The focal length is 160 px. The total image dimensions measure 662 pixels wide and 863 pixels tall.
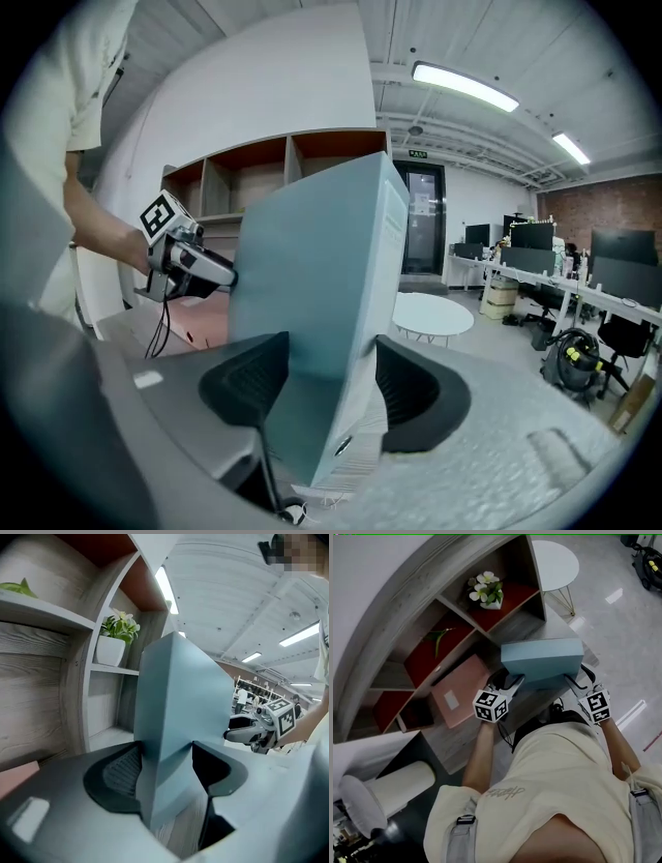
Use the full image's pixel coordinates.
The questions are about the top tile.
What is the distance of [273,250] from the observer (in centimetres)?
12.0

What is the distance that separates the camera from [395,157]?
2.641 m

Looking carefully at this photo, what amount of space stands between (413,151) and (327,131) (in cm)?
261.5

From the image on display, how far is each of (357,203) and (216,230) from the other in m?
0.646

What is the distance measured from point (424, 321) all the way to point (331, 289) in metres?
0.670

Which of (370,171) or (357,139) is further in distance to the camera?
(357,139)

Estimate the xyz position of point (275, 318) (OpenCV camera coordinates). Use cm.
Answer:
(-4.1, 4.6, 11.0)

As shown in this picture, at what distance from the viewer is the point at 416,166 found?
2.730 meters

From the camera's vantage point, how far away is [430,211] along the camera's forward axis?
2813 mm

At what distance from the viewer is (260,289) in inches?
4.93

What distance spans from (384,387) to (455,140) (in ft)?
11.449

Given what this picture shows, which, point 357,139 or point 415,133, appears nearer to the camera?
point 357,139

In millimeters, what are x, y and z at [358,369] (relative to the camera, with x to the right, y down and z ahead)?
(17, 67, 80)

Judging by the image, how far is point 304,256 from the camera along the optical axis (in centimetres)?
10.2

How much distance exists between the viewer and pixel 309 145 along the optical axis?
387 millimetres

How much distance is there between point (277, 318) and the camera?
0.109 metres

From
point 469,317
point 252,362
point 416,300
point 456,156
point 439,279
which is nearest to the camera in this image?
point 252,362
